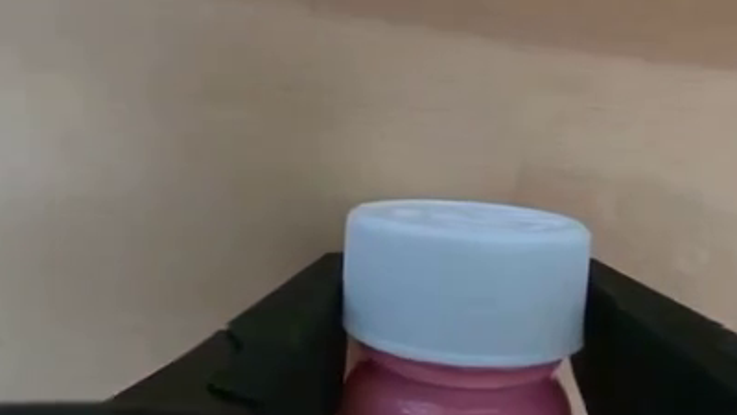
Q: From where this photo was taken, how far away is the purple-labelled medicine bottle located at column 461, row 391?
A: Approx. 82 mm
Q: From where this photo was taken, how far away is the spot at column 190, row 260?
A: Approx. 105 mm
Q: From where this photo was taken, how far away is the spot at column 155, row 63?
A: Approx. 99 mm
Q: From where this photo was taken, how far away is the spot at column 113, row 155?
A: Approx. 100 mm
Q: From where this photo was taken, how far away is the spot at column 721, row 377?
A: Approx. 62 mm
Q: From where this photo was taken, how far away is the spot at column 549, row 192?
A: Approx. 114 mm
